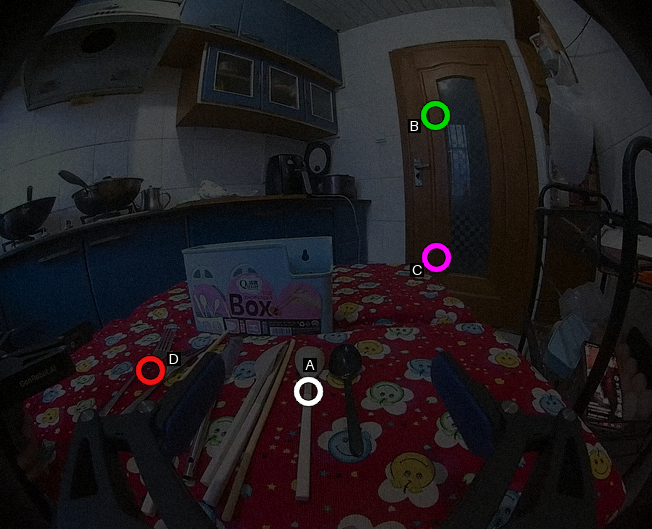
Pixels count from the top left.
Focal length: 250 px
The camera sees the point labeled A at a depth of 180 millimetres.
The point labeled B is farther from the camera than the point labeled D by 982 millimetres.
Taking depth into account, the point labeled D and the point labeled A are 178 millimetres apart.
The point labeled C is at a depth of 1466 millimetres.
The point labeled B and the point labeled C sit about 928 millimetres from each other.
